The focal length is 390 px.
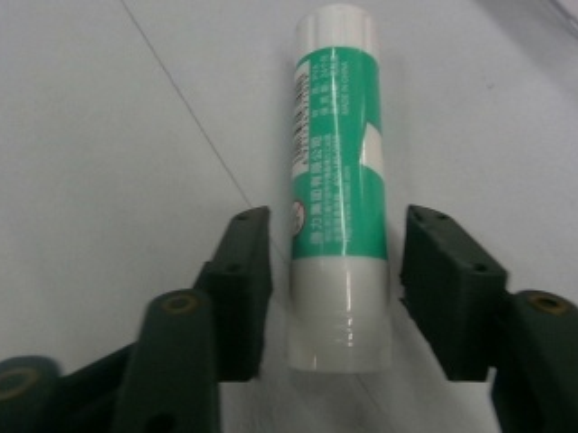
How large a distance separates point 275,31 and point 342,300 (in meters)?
0.097

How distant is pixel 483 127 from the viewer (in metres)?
0.124

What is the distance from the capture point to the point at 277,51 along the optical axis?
0.134m

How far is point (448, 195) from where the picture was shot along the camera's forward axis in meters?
0.119

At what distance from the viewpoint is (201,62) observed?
135 millimetres

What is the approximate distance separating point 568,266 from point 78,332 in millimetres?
145

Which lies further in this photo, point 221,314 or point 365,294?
point 365,294

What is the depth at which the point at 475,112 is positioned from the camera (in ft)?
0.410

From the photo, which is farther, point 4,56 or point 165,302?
point 4,56

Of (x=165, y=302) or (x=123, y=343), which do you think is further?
(x=123, y=343)

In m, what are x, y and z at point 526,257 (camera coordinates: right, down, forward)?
(0.071, 0.012, 0.114)

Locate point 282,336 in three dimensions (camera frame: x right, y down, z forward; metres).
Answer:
(-0.002, 0.034, 0.112)

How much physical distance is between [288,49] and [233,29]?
0.068 ft

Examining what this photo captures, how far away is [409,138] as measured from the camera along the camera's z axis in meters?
0.124

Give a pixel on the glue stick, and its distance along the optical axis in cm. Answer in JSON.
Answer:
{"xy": [336, 136], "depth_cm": 9.9}

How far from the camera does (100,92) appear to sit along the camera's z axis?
0.439 ft

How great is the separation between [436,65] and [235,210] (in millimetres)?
82

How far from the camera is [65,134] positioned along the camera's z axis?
0.429 feet
